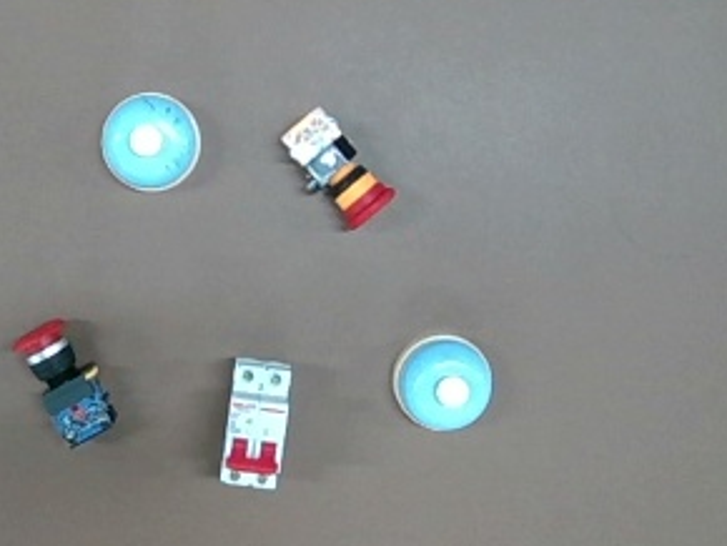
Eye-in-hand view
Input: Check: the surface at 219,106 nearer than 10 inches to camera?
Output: No.
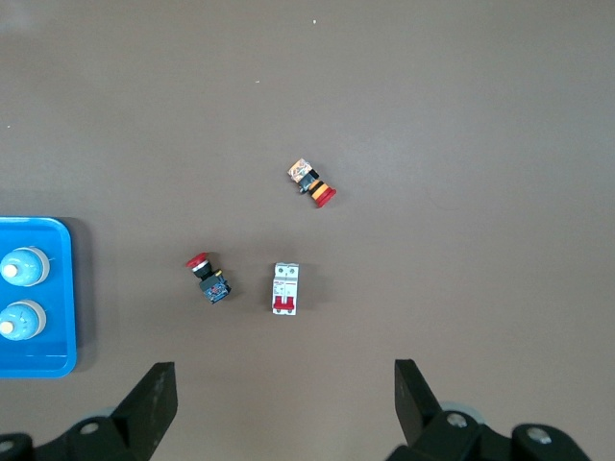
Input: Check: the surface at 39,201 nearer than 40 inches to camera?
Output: Yes.
